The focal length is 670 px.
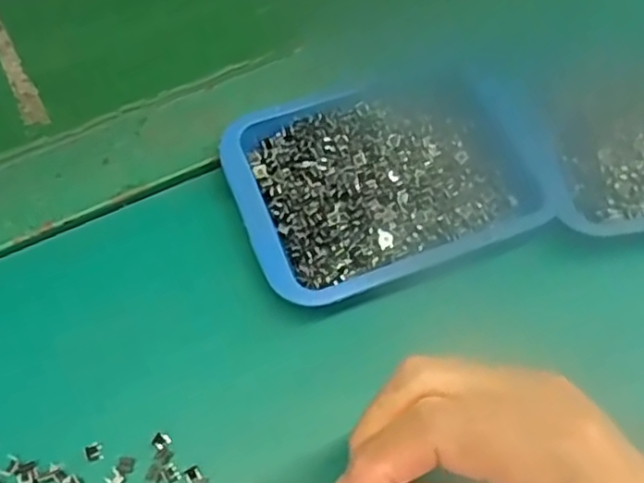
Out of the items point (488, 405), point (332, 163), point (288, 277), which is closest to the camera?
point (488, 405)

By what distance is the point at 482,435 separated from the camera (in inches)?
7.60

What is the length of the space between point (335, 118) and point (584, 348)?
0.176 m

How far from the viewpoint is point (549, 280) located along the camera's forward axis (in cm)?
33.6

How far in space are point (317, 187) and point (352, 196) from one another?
0.75 inches

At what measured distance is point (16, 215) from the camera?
0.350 metres

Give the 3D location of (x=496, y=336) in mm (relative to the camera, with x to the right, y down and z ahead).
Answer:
(86, 47, 333)

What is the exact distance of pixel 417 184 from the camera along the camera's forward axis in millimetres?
356

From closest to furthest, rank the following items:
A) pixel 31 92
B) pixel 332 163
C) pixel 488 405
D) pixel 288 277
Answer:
pixel 488 405
pixel 288 277
pixel 332 163
pixel 31 92

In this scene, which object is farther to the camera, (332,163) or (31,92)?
(31,92)

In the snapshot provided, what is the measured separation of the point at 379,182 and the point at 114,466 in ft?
0.617

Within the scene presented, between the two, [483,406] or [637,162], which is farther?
[637,162]

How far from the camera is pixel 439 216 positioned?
0.351 meters

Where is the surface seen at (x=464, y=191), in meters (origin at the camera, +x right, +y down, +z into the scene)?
(0.076, -0.027, 0.359)

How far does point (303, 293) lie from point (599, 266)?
148mm

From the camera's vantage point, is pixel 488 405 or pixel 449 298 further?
pixel 449 298

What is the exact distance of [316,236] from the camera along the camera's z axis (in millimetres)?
341

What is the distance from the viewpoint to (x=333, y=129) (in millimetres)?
372

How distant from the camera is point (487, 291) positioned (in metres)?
0.337

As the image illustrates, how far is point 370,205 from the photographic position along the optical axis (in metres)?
0.344

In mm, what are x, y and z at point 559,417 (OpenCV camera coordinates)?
(68, 51, 194)

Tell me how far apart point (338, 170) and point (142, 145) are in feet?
0.365
